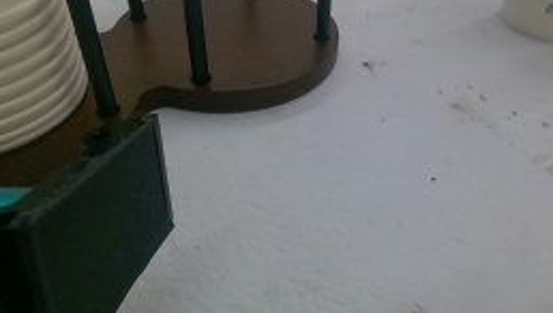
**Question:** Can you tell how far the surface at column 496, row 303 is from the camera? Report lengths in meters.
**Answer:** 0.130

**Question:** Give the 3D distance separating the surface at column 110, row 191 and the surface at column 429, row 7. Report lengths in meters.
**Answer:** 0.261

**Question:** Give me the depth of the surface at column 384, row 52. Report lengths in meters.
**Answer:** 0.239

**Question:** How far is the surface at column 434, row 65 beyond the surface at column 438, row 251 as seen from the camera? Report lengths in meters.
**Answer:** 0.086

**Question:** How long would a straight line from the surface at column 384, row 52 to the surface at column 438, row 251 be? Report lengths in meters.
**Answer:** 0.128

